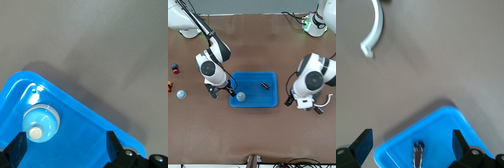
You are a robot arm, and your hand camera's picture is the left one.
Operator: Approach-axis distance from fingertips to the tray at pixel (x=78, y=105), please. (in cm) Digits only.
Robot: 4.5
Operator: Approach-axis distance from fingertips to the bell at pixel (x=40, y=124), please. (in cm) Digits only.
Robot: 4.7
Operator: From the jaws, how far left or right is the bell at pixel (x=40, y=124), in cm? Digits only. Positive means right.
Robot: -4.3
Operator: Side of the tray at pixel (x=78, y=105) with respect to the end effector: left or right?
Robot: right
